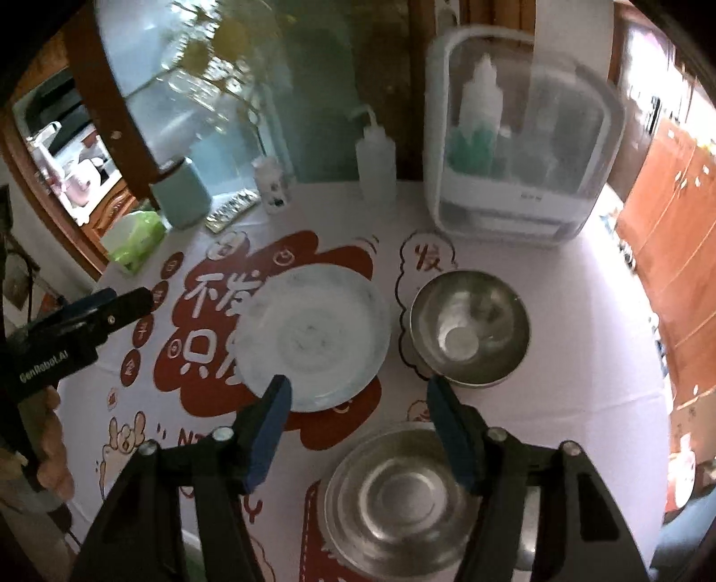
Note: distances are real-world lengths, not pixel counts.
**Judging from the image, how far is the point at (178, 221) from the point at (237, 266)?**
23.1 cm

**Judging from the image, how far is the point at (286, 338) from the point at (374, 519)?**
22.5 cm

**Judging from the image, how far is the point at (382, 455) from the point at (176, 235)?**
55.5 cm

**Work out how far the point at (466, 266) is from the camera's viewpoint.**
35.1 cm

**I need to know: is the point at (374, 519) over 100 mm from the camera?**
Yes

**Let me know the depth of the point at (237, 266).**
39.3 cm

